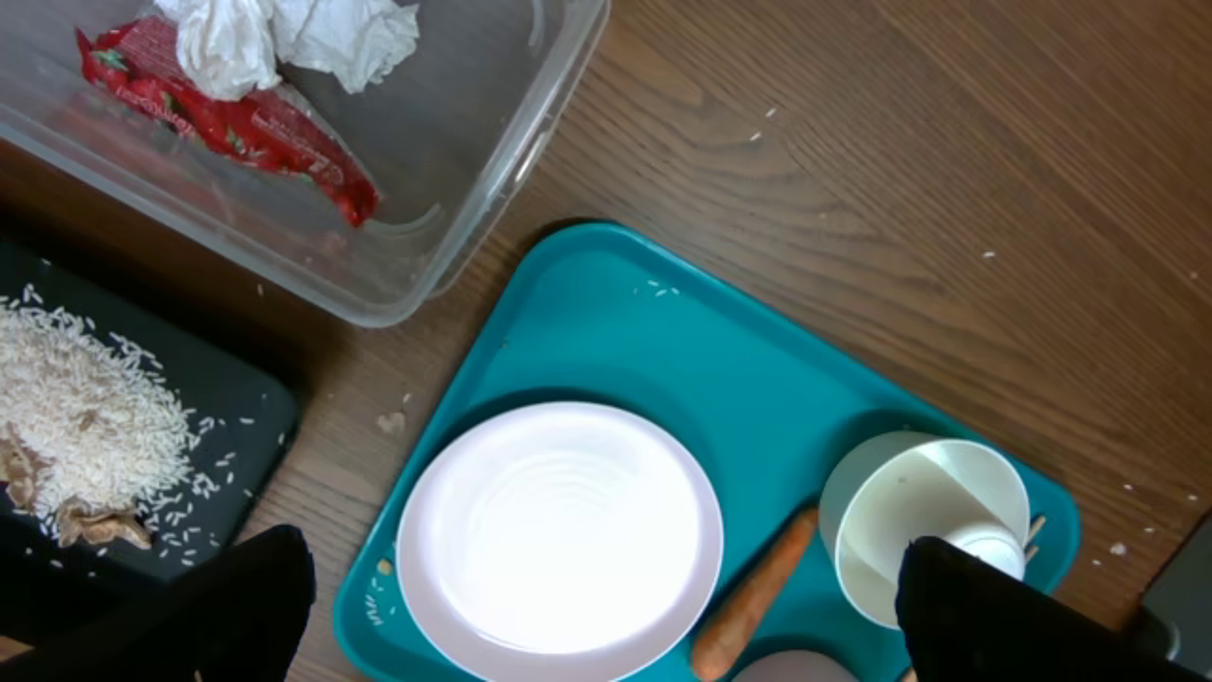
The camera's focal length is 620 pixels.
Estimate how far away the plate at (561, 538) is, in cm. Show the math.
Real size ≈ 18.6 cm
Edge pixels: (398, 541), (722, 541)
Size in the image = 722 - 398 = 324 px
Distance = focal length · real size / size in the image = 620 · 18.6 / 324 = 35.6 cm
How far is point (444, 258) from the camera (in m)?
0.229
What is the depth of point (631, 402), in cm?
35.9
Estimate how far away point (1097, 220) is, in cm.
37.2
